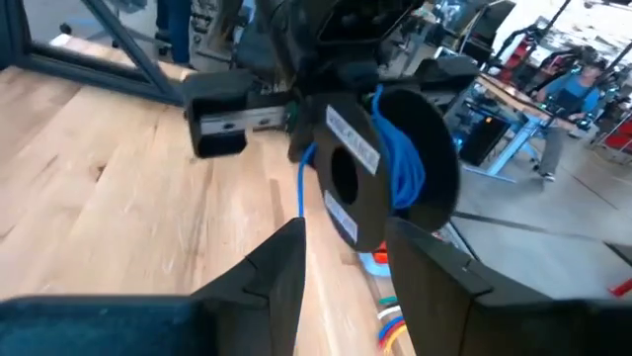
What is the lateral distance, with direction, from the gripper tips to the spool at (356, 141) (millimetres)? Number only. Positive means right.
8
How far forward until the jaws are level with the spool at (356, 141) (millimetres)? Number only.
42
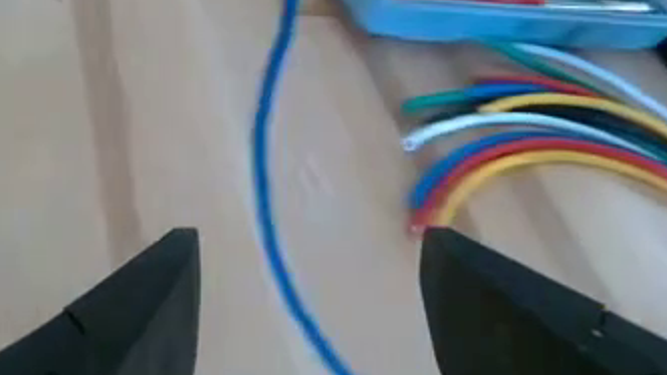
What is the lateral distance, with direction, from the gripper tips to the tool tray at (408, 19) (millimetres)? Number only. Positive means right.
55
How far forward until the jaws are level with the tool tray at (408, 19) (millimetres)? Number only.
178
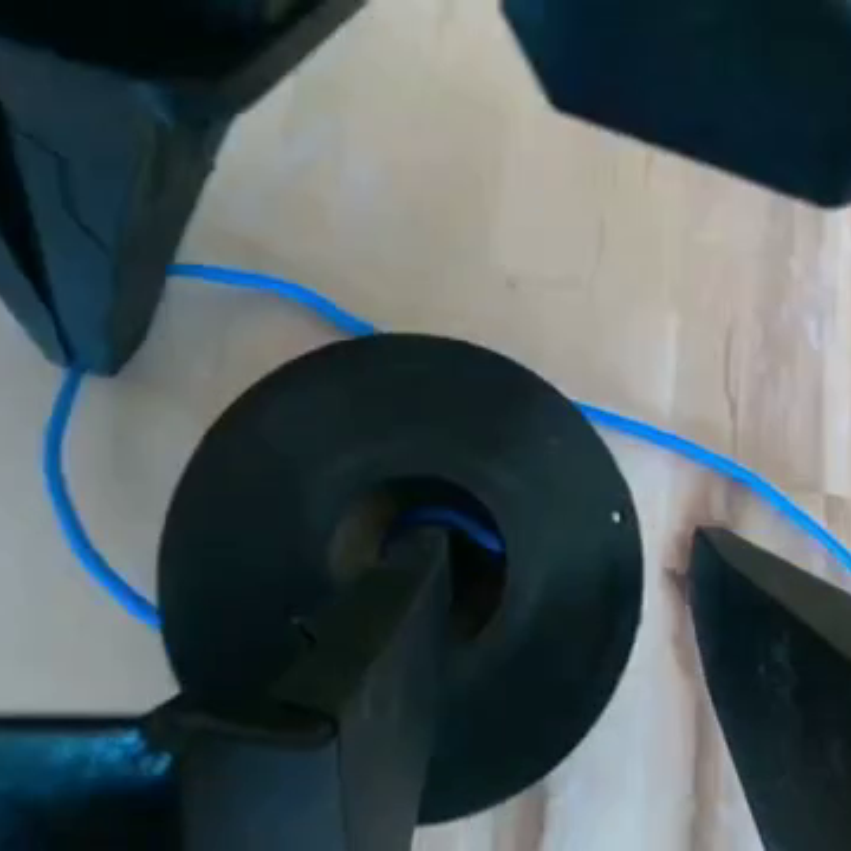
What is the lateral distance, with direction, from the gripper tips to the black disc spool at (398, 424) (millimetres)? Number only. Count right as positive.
-25
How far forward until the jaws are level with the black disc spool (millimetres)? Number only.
7
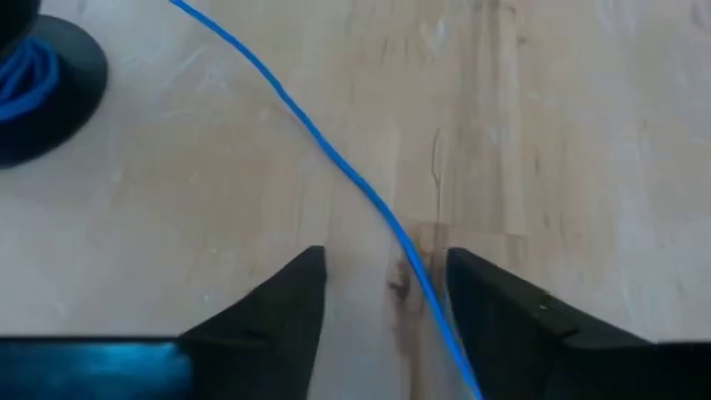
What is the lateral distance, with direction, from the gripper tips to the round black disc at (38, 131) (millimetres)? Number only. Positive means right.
-103
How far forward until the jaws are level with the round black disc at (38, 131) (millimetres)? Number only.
10
